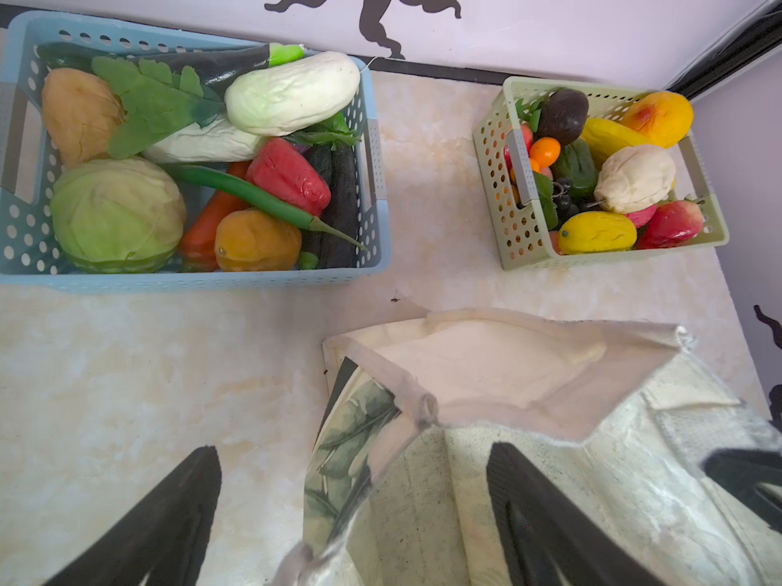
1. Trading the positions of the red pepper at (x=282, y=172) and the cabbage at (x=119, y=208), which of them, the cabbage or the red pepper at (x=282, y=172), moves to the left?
The red pepper
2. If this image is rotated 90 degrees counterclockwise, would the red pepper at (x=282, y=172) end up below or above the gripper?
Below
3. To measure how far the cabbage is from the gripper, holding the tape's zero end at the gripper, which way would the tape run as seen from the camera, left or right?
Left
